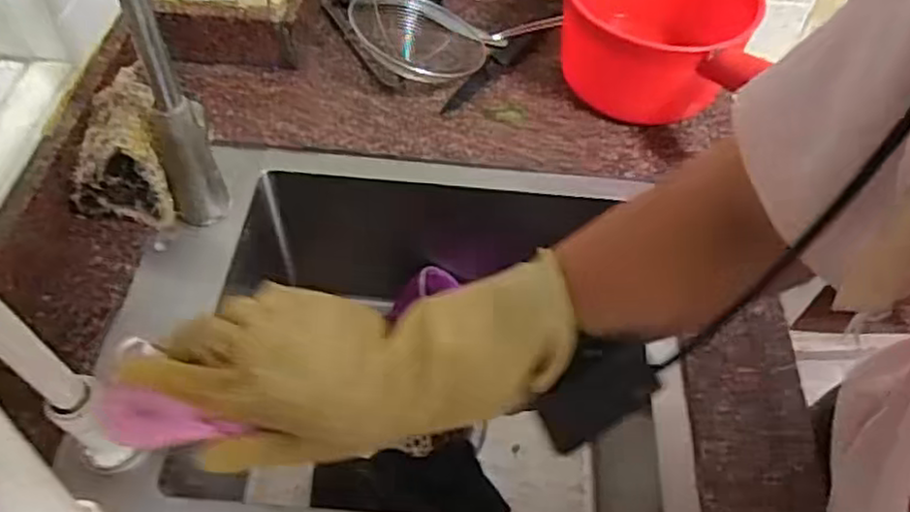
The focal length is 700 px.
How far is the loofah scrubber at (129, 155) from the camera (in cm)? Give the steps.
Opposite edges: (124, 66), (157, 229)
True size ≈ 13.2 cm
Size in the image = √((157 − 124)² + (229 − 66)²) = 166 px
Depth = focal length × true size / size in the image = 700 × 13.2 / 166 = 55.7 cm
